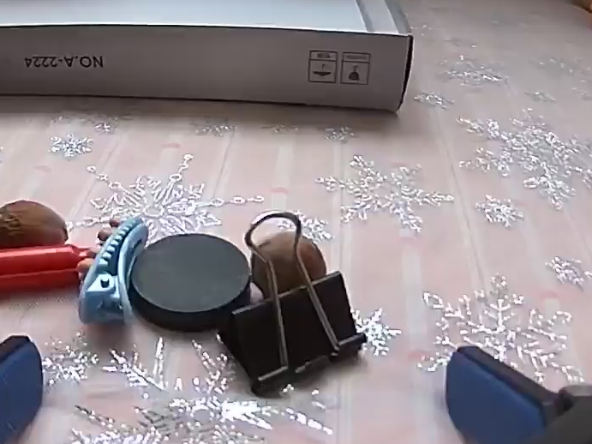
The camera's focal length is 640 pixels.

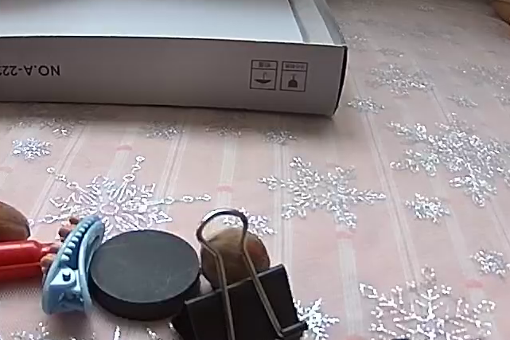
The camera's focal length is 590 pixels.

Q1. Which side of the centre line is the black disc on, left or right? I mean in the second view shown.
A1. left

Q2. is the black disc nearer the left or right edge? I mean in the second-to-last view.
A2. left

